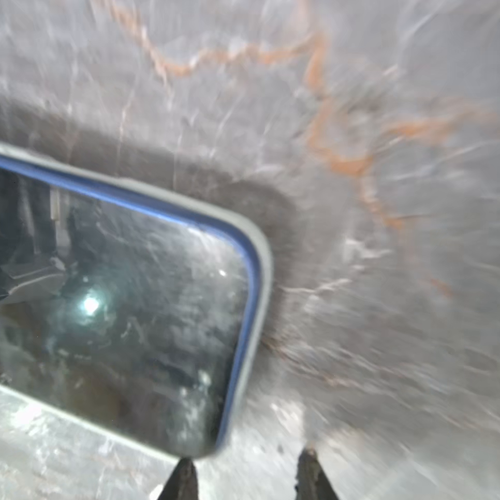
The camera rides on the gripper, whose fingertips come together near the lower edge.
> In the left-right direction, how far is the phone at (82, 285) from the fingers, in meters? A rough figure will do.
Left 0.04 meters
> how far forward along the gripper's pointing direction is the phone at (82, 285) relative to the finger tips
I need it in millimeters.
22 millimeters
